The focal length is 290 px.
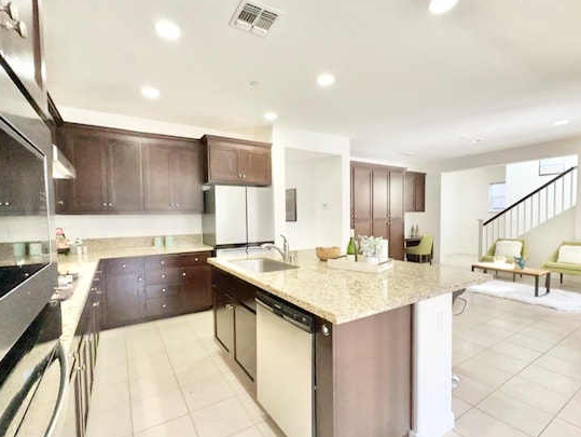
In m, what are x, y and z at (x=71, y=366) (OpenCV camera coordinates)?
(-0.87, 0.59, 1.11)

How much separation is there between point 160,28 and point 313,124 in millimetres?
2605

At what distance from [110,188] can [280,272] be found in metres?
2.75

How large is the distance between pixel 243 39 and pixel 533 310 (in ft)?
15.7

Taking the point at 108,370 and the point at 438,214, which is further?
the point at 438,214

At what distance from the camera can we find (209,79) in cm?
291

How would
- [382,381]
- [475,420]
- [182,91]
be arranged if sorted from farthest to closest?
1. [182,91]
2. [475,420]
3. [382,381]

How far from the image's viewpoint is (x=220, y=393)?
216 centimetres

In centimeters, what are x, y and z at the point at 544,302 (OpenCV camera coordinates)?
(363, 121, 406)

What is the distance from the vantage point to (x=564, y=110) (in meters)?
3.95

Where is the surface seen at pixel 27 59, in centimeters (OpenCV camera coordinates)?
(-87, -52, 95)

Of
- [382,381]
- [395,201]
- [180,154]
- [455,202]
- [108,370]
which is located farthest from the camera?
[455,202]

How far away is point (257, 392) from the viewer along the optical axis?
193 centimetres

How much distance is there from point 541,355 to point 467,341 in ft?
1.93

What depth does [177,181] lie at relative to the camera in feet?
13.1

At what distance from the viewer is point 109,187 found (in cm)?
358

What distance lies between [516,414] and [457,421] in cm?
42

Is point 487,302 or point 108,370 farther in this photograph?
point 487,302

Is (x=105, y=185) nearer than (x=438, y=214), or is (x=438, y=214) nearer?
(x=105, y=185)

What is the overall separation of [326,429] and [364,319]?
56cm

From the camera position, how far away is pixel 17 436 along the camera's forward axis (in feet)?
1.77

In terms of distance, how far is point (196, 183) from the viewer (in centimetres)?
416

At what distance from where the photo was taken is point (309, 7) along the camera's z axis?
1947 millimetres
